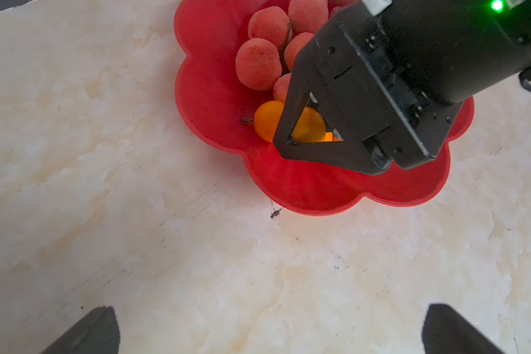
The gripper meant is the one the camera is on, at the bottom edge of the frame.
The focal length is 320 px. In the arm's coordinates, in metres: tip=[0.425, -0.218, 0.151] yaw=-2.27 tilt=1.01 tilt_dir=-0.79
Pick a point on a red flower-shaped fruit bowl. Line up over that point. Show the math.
Red flower-shaped fruit bowl: pixel (215, 32)
Going straight down, the gripper lands at: (235, 338)
Gap right in the picture ≈ -0.029 m
Gap up in the picture ≈ 0.220 m
Picture right, in the arm's axes = (cos(yaw), sin(yaw)) = (cos(-2.27), sin(-2.27)) = (-0.644, -0.765)
Picture up, in the arm's axes = (-sin(yaw), cos(yaw)) = (0.765, -0.644)
Move = gap right × picture right + gap up × picture up = -0.029 × (-0.644, -0.765) + 0.220 × (0.765, -0.644) = (0.187, -0.119) m
Goal = tip + move = (0.425, -0.218) + (0.187, -0.119) = (0.612, -0.337) m
Distance to move = √(0.187² + (-0.119)²) = 0.222 m
Lined up already (within 0.02 m)? 0.222 ≥ 0.02, so no
